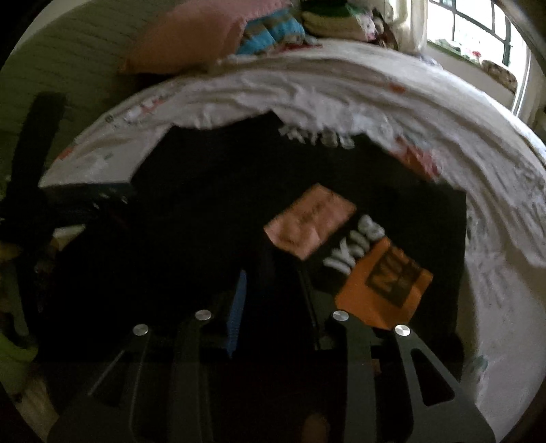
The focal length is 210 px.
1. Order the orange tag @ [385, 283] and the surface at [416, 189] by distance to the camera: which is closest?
The orange tag @ [385, 283]
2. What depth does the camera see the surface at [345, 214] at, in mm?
157 millimeters
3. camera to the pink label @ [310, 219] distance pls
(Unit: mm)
157 millimeters
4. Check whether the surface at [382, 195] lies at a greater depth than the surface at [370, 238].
Yep
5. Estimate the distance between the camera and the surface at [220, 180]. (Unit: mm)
197 millimeters
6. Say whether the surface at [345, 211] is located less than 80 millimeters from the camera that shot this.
Nope
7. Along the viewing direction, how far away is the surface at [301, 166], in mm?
202 millimeters
